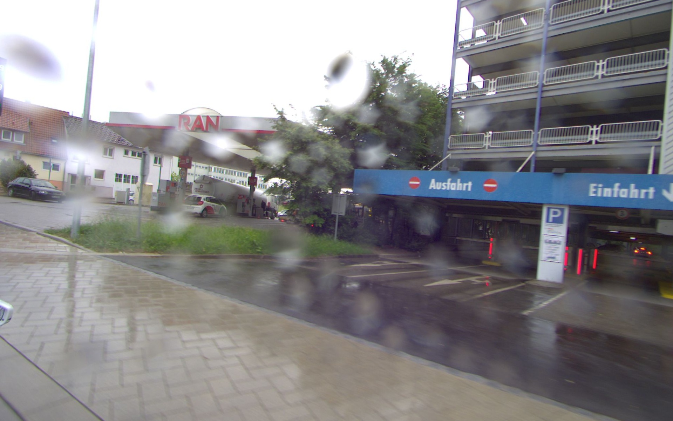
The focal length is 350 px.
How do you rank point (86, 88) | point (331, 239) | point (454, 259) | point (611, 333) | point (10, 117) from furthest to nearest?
point (10, 117) → point (454, 259) → point (331, 239) → point (86, 88) → point (611, 333)

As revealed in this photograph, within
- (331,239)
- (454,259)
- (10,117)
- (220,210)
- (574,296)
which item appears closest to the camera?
(574,296)

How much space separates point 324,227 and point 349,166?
3779mm

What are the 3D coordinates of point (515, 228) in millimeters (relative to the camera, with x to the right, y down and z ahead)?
(16751, 783, 32719)

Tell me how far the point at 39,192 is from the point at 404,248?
923 inches

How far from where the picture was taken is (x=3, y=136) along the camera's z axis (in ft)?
121

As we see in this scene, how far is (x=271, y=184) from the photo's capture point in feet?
48.8

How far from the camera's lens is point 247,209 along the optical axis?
110 ft

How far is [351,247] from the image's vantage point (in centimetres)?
1414

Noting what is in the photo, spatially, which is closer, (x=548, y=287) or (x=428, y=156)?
(x=548, y=287)

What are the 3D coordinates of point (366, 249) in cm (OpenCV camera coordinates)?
(123, 124, 1483)

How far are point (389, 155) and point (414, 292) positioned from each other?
12.2 meters

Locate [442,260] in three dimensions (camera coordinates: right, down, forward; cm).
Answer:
(512, 190, 1698)

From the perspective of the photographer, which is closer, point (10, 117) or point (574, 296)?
point (574, 296)

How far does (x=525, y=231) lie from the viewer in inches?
1401

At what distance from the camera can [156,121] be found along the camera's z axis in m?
19.5

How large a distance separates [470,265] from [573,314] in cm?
813

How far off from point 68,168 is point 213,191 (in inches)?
919

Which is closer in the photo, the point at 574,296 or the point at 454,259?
the point at 574,296

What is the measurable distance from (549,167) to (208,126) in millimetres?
19235

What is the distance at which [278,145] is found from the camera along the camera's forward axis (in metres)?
13.4

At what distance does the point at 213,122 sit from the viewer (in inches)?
731

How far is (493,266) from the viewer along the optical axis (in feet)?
54.7
